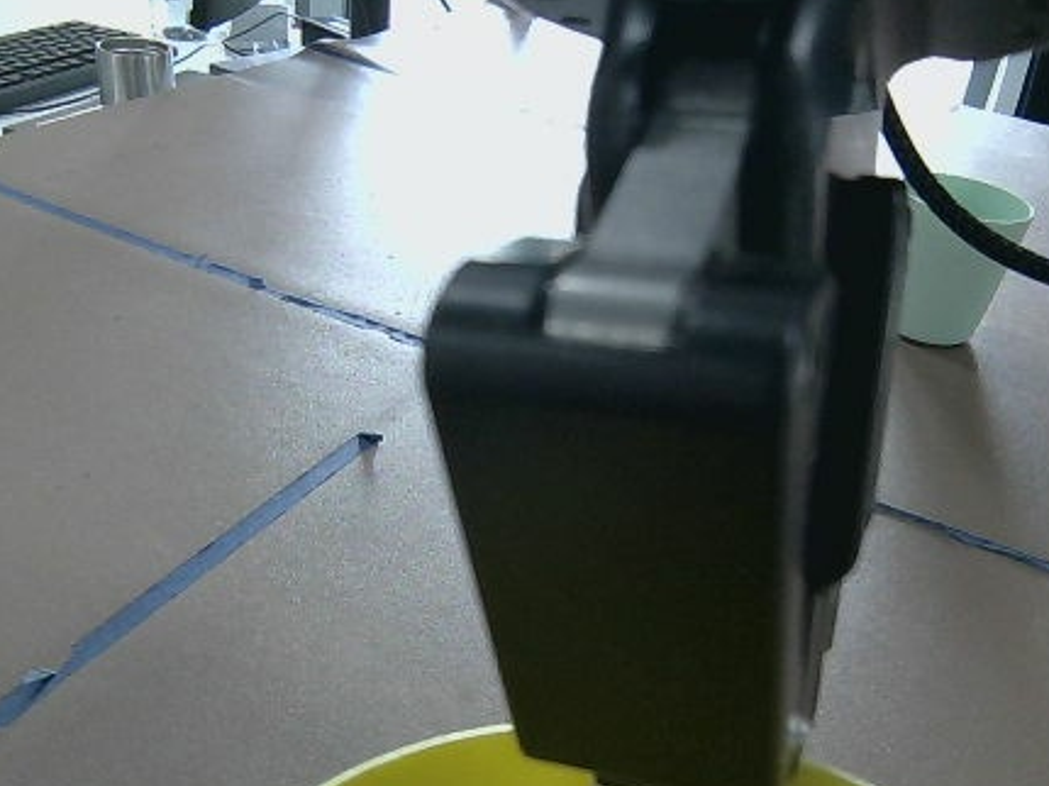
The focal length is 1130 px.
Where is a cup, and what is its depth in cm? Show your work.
Location: (130, 67)
Opposite edges: (97, 71), (173, 65)
Apparent span = sqrt((173 - 97)^2 + (71 - 65)^2) = 76 px
Actual span: about 5.6 cm
Depth = focal length * actual span / apparent span = 1130 * 5.6 / 76 = 83.3 cm
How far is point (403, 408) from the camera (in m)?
0.53
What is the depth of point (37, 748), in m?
0.34
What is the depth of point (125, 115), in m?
0.82
